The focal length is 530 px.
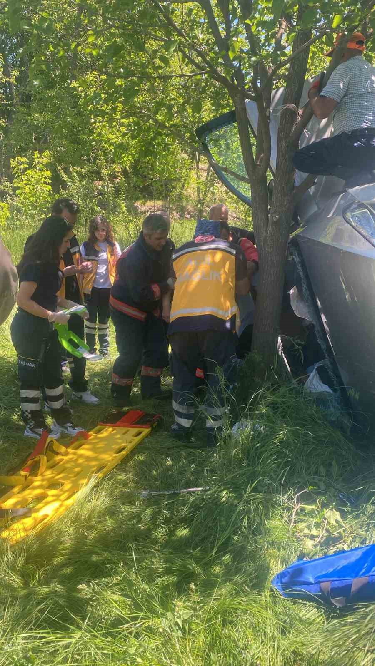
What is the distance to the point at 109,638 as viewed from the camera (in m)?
2.13

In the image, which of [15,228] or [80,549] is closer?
[80,549]

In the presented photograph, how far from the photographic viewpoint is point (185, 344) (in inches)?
168

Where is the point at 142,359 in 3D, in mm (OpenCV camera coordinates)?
(-474, 273, 5578)

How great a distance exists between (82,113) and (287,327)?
12.6ft

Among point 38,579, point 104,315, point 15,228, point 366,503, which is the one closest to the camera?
point 38,579

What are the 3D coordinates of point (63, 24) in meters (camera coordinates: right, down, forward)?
(-1.11, -2.76, 4.76)

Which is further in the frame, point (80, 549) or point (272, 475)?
point (272, 475)

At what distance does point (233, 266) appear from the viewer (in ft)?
13.9

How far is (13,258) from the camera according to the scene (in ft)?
33.8

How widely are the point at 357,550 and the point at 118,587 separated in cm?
112

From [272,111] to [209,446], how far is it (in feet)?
10.6

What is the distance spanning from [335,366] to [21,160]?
29.6ft

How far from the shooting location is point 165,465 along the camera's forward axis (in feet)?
12.6

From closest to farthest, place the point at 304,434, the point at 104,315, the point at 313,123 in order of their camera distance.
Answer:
the point at 304,434 → the point at 313,123 → the point at 104,315

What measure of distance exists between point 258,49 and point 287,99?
0.93 meters

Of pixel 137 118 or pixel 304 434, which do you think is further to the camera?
pixel 137 118

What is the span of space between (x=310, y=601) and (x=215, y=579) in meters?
0.46

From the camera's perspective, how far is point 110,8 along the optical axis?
4.05m

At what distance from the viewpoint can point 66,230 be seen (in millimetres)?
4102

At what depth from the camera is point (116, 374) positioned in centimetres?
515

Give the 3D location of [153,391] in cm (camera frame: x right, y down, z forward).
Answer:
(-34, 59, 537)

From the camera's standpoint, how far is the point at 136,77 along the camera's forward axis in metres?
4.66
